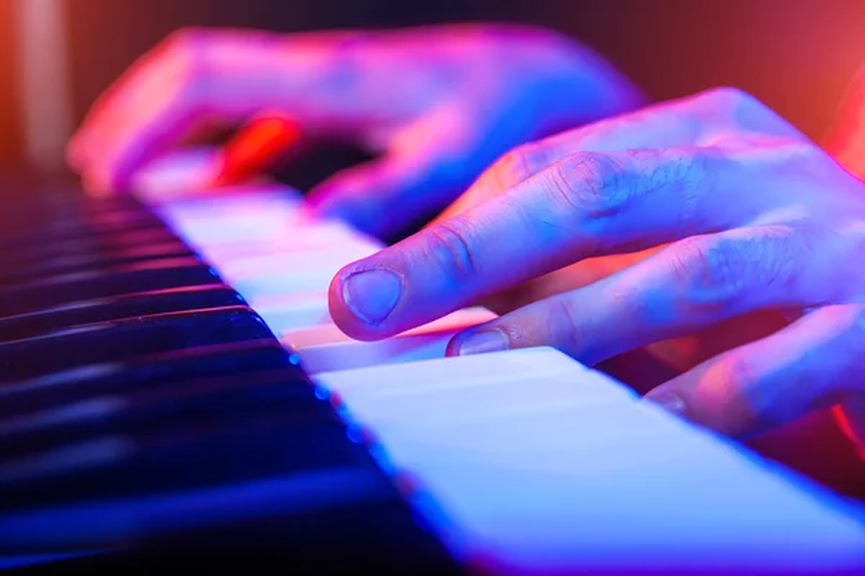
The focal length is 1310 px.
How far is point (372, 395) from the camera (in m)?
0.23
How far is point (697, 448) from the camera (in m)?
0.20
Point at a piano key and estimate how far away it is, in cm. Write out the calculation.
Location: (372, 353)
Endpoints: (286, 344), (493, 316)
Span in the image = sqrt((493 - 286)**2 + (344 - 316)**2) = 209 px
Actual span ~ 4.2 cm
Depth = focal length * actual span / span in the image = 1310 * 4.2 / 209 = 26.3 cm
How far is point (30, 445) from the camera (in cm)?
21.2
